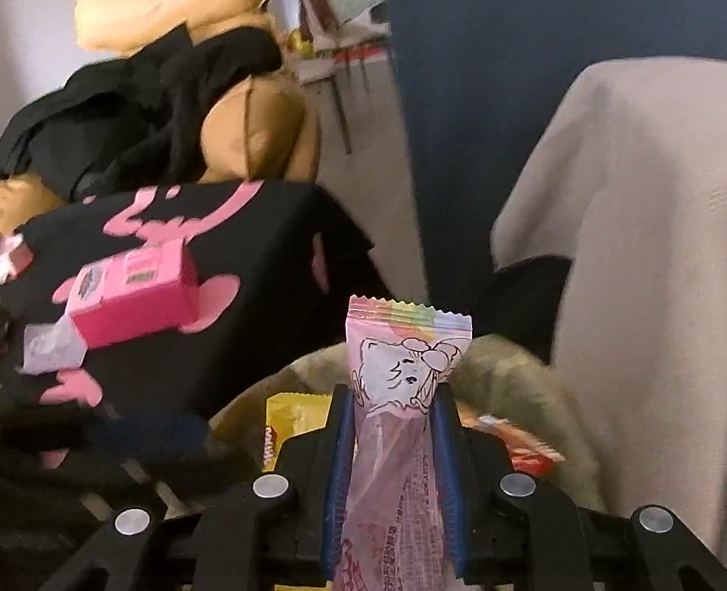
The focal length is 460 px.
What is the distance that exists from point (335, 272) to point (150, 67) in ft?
2.32

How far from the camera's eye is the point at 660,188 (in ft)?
0.45

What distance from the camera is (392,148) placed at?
2177 millimetres

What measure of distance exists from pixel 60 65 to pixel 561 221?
2746 mm

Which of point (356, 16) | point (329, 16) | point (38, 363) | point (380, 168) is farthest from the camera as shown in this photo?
point (329, 16)

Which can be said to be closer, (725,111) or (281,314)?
(725,111)

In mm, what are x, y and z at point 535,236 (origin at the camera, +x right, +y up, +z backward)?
(164, 56, -414)

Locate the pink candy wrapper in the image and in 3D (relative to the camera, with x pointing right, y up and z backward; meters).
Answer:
(390, 454), at (0.006, -0.038, -0.105)

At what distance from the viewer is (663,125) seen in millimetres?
147

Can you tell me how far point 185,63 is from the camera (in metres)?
0.57

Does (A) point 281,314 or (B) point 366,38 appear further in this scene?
(B) point 366,38

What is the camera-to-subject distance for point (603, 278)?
0.21m

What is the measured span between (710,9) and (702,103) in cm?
21.7

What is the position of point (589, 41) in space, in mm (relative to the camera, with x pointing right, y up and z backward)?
(182, 207, -297)

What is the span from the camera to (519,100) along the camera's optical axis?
0.35m

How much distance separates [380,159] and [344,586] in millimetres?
2127

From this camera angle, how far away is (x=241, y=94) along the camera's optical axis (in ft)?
1.94

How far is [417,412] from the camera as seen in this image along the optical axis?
0.11 meters
